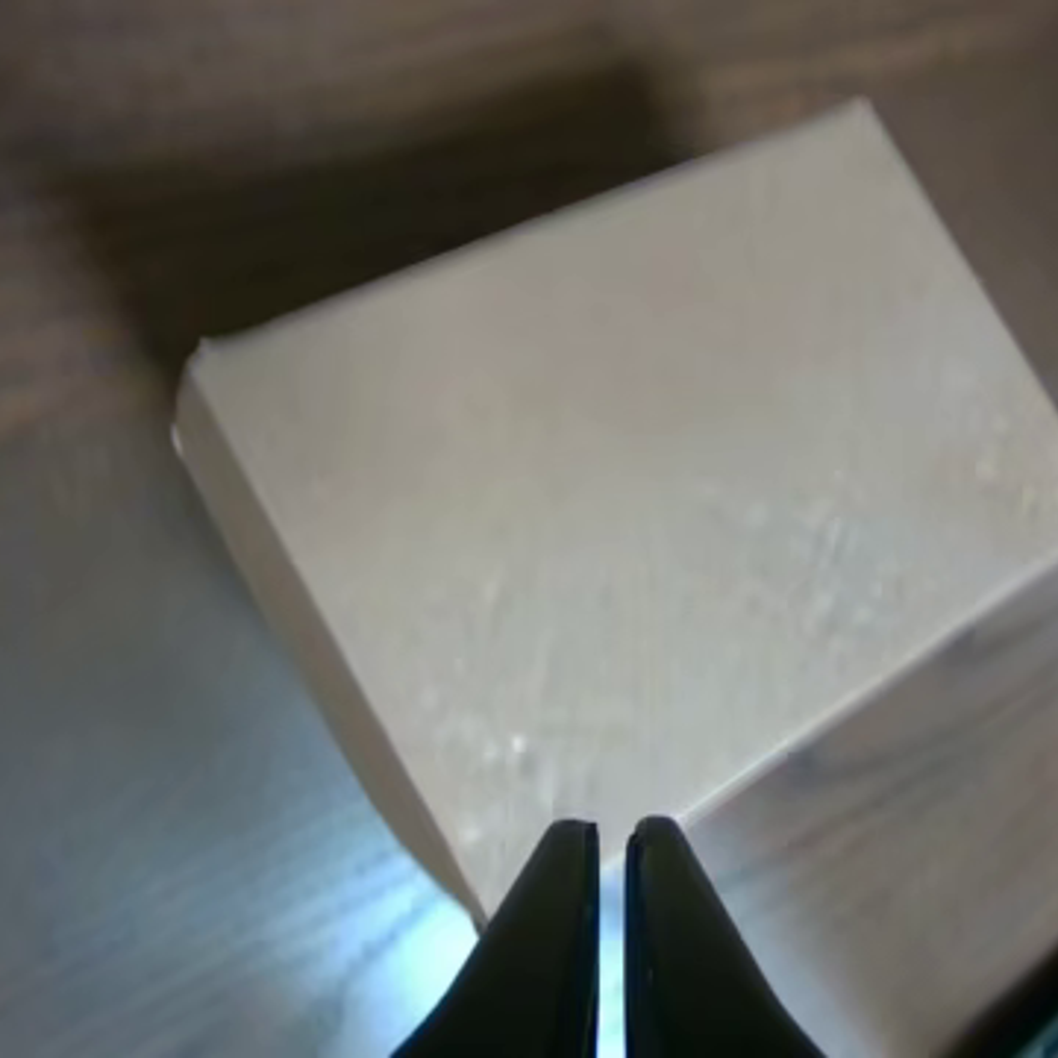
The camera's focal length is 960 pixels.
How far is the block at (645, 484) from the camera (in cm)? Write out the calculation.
Physical size ≈ 15.0 cm
Edge pixels: (503, 237), (795, 744)
Apparent size = sqrt((795 - 503)^2 + (744 - 237)^2) = 585 px
Depth = focal length * physical size / apparent size = 960 * 15.0 / 585 = 24.6 cm
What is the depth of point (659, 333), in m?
0.240
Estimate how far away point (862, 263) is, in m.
0.265
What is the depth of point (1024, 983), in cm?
43.2
